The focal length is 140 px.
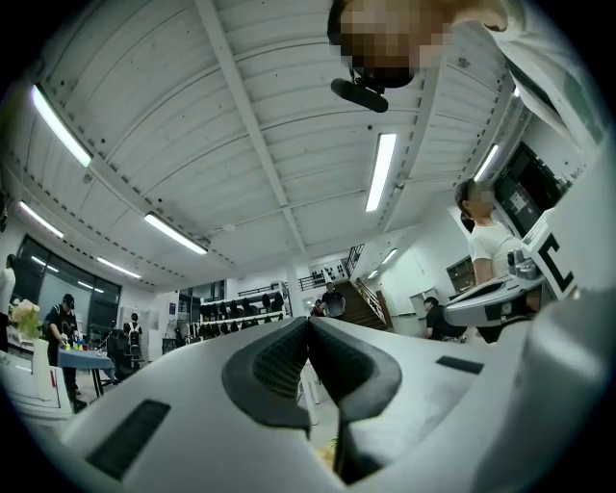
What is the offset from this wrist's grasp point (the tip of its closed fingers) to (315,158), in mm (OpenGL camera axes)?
(99, 1180, -1572)

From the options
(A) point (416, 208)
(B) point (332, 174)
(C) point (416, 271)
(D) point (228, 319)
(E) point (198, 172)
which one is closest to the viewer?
(E) point (198, 172)

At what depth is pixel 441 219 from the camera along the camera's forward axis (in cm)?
263.7

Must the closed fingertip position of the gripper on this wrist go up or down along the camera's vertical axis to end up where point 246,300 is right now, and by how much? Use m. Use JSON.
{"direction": "down", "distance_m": 1.009}

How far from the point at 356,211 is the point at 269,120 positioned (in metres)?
2.211

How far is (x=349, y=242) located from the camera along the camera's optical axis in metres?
3.454

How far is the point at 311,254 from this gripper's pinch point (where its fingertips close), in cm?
336.0

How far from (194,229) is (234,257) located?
1.259 m

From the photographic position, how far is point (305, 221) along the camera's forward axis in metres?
2.776

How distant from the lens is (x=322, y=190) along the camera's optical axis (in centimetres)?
217.5

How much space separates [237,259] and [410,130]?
4.217 m

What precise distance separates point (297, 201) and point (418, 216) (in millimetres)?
3358

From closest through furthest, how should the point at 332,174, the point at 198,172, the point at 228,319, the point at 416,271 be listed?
the point at 198,172 → the point at 332,174 → the point at 228,319 → the point at 416,271

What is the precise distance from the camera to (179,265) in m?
2.997

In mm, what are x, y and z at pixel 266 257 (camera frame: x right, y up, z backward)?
(-1026, -277, -3580)

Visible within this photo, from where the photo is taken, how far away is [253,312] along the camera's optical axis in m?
2.568

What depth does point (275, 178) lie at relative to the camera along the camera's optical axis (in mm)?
1618

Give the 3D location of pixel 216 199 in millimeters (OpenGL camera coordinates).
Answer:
(-1308, 678, -1847)

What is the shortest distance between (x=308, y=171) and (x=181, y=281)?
4641 millimetres

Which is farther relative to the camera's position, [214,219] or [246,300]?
[246,300]

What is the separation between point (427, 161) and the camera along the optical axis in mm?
1878

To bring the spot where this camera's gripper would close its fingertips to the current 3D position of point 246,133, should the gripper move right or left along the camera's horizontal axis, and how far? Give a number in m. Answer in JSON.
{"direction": "left", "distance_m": 0.637}

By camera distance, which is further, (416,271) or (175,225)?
(416,271)

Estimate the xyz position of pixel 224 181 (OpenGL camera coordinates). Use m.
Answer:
(-1.067, 0.850, -1.654)

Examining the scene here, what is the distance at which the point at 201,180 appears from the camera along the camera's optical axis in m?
1.530

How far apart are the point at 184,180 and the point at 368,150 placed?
245.5 cm

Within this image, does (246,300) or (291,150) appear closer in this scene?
(291,150)
